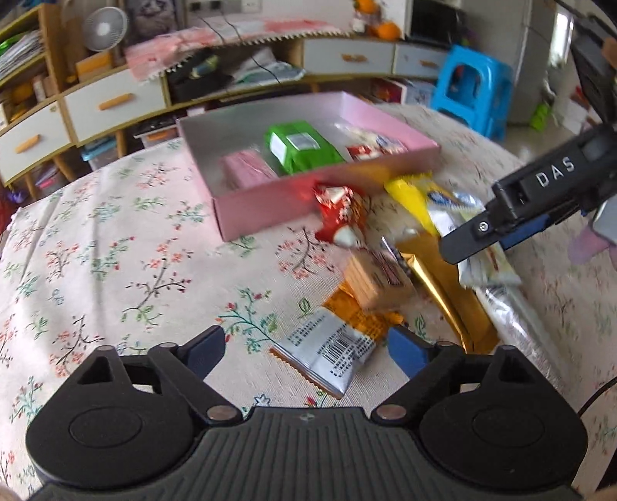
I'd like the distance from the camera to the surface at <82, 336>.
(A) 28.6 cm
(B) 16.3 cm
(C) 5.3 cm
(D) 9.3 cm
B
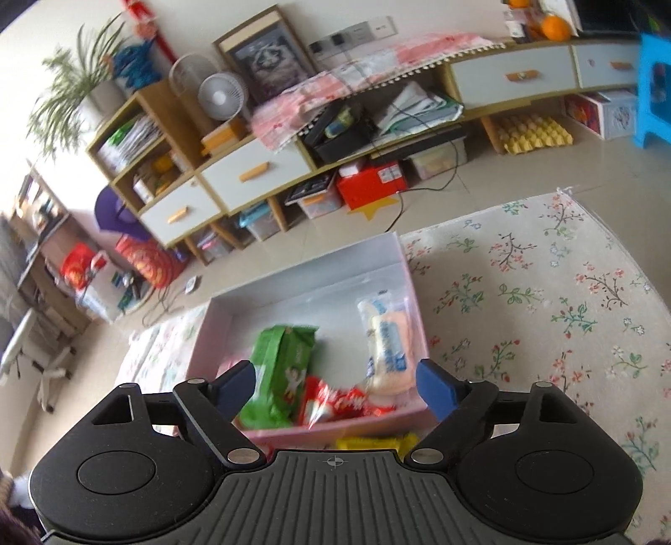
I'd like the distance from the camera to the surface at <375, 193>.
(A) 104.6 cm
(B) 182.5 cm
A
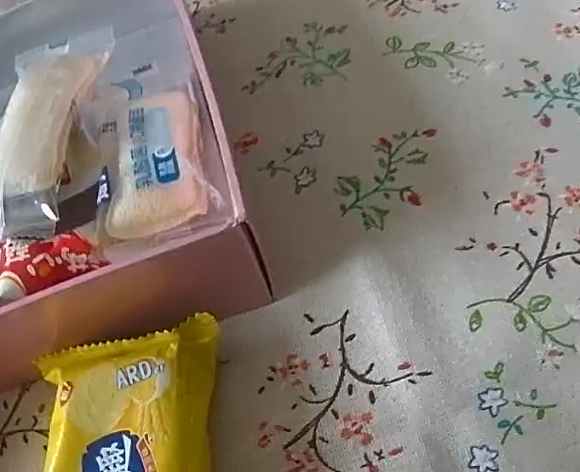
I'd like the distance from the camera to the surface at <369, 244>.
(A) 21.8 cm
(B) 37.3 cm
A
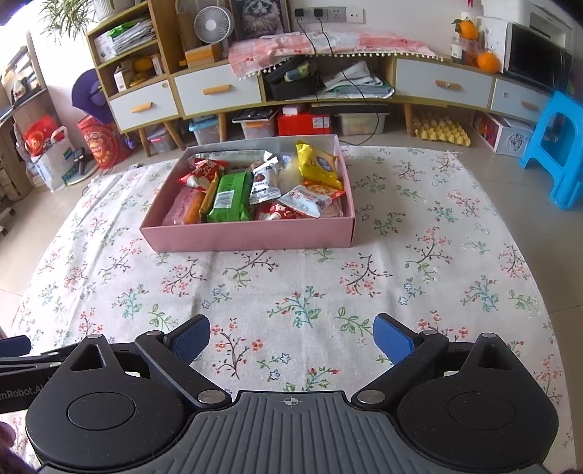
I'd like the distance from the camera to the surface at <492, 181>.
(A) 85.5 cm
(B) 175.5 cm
A
